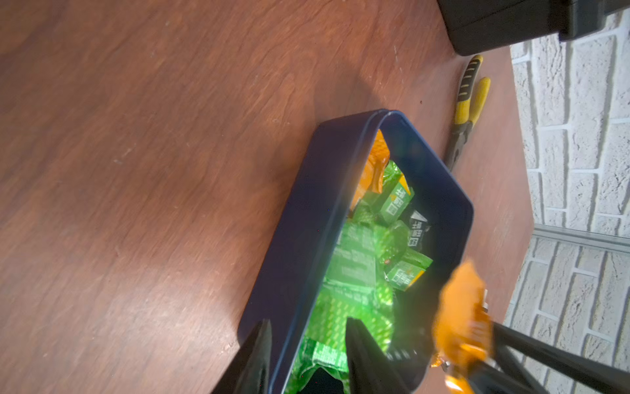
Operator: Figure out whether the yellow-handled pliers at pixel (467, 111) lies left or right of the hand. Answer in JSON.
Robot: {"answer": "right"}
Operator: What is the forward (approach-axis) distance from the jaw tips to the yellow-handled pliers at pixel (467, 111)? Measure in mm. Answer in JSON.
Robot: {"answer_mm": 244}
